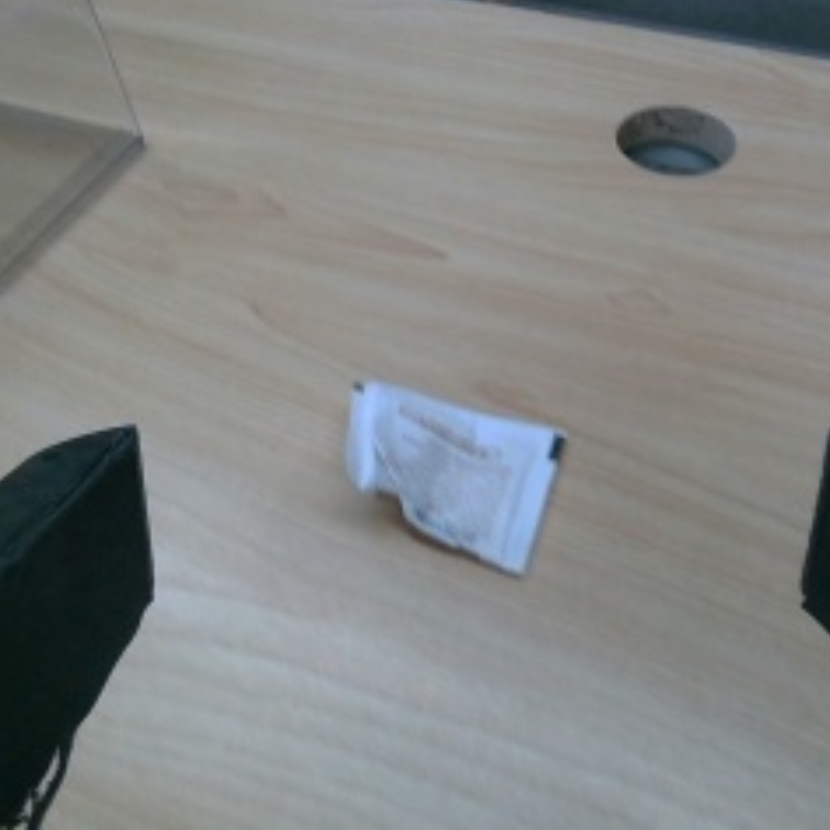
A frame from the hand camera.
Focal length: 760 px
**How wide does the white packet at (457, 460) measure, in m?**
0.060 meters.

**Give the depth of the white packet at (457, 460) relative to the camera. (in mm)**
232 millimeters.

